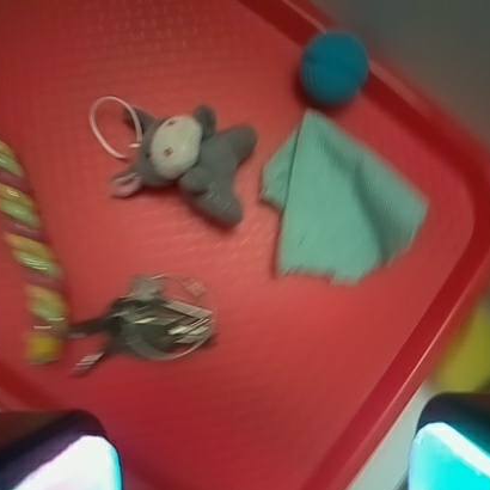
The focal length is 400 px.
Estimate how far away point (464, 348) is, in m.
0.251
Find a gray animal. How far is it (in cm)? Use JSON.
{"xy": [182, 148], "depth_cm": 19.9}
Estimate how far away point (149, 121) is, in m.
0.222
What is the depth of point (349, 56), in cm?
22.6
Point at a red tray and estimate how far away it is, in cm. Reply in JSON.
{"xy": [243, 436], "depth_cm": 25.1}
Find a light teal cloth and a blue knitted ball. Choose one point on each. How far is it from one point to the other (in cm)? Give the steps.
Light teal cloth: pixel (353, 214), depth: about 24.9 cm
Blue knitted ball: pixel (334, 60), depth: about 22.6 cm
Gap in the image plane: about 8.9 cm
Depth gap = 24.9 - 22.6 = 2.3 cm
Total distance = sqrt(gap in the image plane^2 + depth gap^2) = sqrt(8.9^2 + 2.3^2) = 9.2 cm
